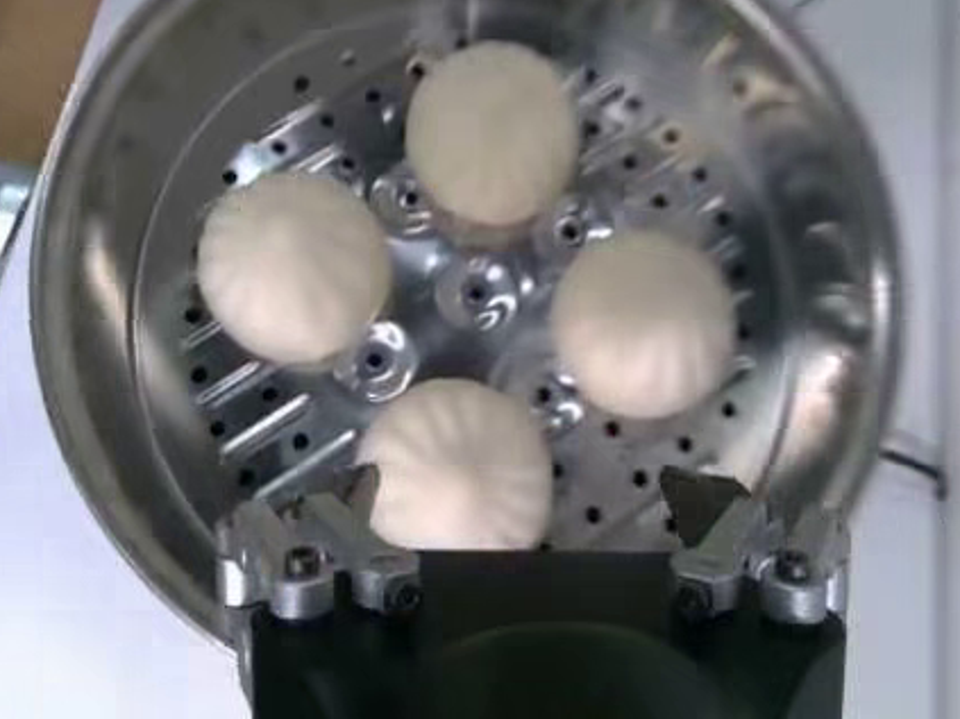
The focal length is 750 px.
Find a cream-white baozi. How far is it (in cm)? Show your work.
Pixel: (293, 271)
Opposite edges: (252, 184), (336, 352)
Apparent size = √((336 - 252)² + (352 - 184)²) = 188 px
Actual size ≈ 7.1 cm
Depth = focal length × actual size / apparent size = 750 × 7.1 / 188 = 28.3 cm
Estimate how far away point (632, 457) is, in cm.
30.9
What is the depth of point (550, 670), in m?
0.13
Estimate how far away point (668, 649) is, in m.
0.13
